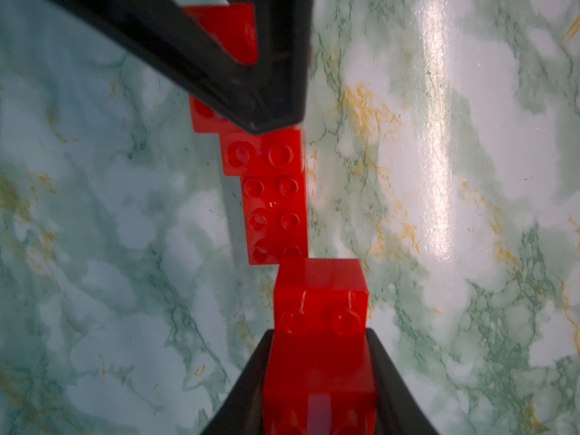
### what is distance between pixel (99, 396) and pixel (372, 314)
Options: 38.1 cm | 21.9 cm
21.9 cm

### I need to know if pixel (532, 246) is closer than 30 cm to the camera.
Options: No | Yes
Yes

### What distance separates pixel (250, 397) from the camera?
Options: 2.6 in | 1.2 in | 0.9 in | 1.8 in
2.6 in

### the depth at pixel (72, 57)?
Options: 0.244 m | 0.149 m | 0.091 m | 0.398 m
0.149 m

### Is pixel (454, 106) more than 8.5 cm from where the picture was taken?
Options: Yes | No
Yes

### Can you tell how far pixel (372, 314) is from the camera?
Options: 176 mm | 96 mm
176 mm

